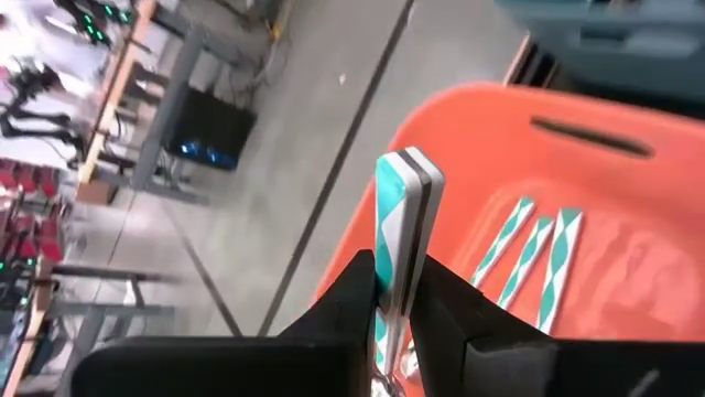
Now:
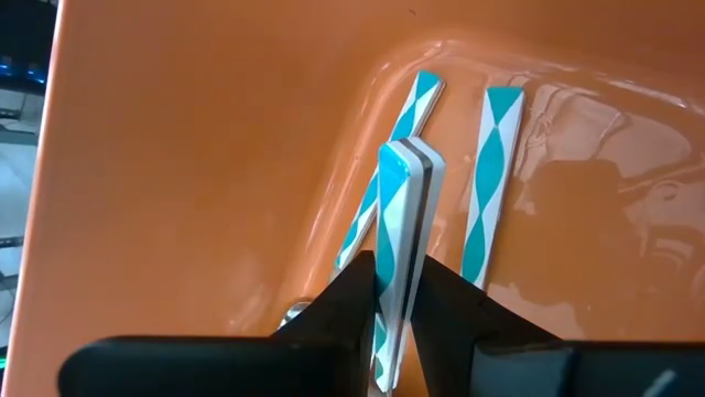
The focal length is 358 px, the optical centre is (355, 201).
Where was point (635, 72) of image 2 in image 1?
[644, 211]
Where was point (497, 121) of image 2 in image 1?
[565, 226]
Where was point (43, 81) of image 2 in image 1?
[217, 161]
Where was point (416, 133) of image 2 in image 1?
[517, 230]
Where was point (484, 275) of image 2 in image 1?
[553, 317]
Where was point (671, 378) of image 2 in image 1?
on the gripper
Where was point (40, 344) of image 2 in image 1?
hidden
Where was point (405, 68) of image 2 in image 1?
[513, 194]
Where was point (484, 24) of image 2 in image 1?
[559, 177]
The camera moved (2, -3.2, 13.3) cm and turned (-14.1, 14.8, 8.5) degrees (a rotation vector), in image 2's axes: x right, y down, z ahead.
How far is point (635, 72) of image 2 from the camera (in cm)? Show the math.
Match in image 1: (644, 211)
Lens distortion: small
Corrected for the turn = (644, 211) rotated by (14.1, -14.8, -8.5) degrees = (515, 95)
Parallax in x = 515 - 635 = -120 px
Pixels from centre = 515 - 355 = 160 px
Depth = (focal length * move right - pixels from centre * move ahead) / parallax = (358 * 2 - 160 * 13.3) / (-120) = (716 - 2128) / (-120) = -1412 / (-120) = 11.8 cm
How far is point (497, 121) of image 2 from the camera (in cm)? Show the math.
Match in image 1: (565, 226)
Lens distortion: small
Corrected for the turn = (565, 226) rotated by (14.1, -14.8, -8.5) degrees = (453, 117)
Parallax in x = 453 - 497 = -44 px
Pixels from centre = 453 - 355 = 98 px
Depth = (focal length * move right - pixels from centre * move ahead) / parallax = (358 * 2 - 98 * 13.3) / (-44) = (716 - 1303.4) / (-44) = -587.4 / (-44) = 13.3 cm
